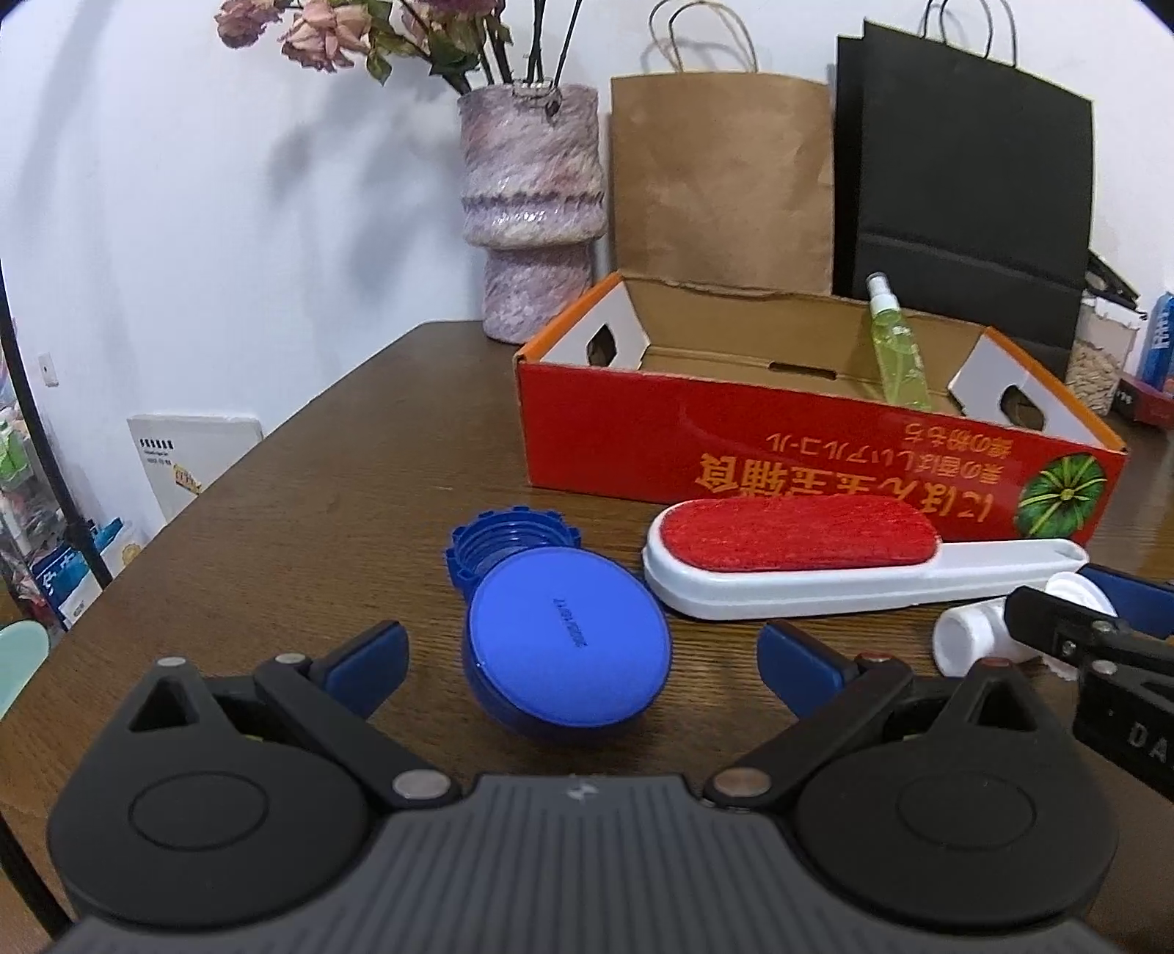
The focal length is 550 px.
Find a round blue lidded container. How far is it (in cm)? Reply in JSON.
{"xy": [569, 639], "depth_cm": 16.2}
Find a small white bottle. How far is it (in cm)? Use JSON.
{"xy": [969, 643], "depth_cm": 15.4}
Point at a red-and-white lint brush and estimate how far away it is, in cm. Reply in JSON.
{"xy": [822, 562], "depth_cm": 19.1}
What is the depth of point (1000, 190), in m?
0.318
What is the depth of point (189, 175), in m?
0.548
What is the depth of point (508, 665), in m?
0.149
